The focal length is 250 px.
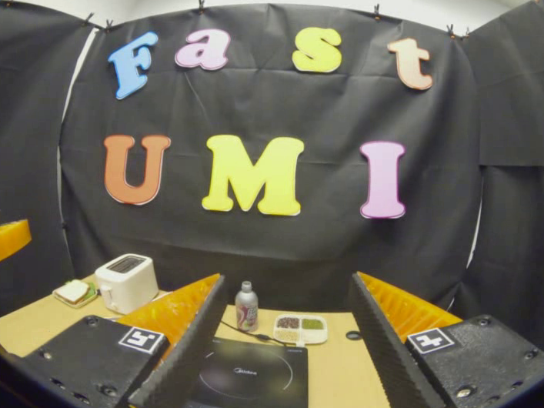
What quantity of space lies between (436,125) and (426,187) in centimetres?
26.8

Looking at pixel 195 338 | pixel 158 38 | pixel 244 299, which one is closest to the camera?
pixel 195 338

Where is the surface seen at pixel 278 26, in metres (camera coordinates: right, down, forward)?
(0.014, -0.842, 0.798)

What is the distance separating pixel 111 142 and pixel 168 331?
1.072 m

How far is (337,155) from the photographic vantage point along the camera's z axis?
80.4cm

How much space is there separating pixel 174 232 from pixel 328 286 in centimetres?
60.5

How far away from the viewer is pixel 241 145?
33.08 inches

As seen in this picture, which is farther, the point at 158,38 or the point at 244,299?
the point at 158,38

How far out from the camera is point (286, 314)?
75.8 centimetres

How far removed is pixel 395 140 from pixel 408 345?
2.791 ft

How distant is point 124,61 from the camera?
0.857m

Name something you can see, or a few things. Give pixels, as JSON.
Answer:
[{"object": "cooktop", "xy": [253, 386]}, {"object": "table", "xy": [330, 393]}]

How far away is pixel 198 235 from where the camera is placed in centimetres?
86.6

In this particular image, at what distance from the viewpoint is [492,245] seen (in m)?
0.610

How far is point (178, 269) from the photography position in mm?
886

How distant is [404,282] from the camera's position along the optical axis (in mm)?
802

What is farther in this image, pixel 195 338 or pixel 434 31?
pixel 434 31

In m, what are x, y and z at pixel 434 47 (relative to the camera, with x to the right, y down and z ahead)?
(0.722, -0.776, 0.711)
